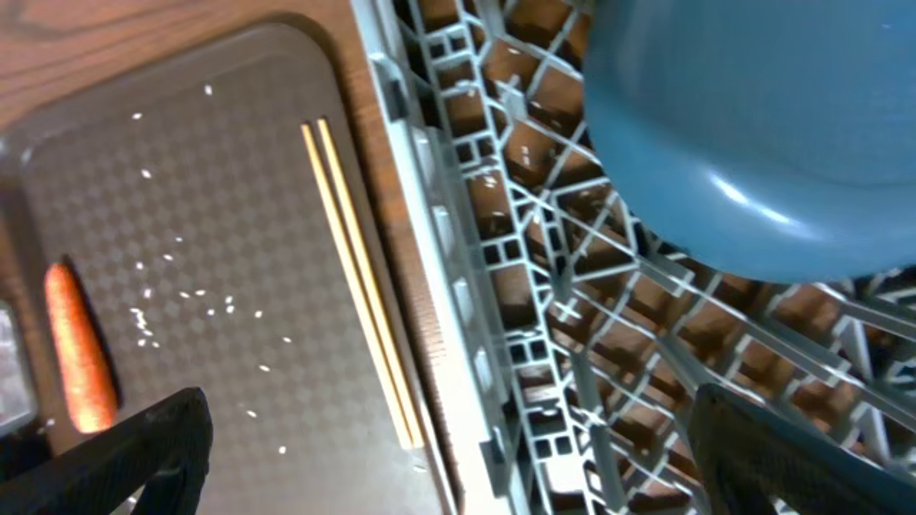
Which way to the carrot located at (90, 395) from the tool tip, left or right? Left.
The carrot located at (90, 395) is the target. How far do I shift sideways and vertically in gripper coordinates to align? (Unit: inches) 11 in to the left, 7 in down.
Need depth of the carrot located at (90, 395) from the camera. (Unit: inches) 14 in.
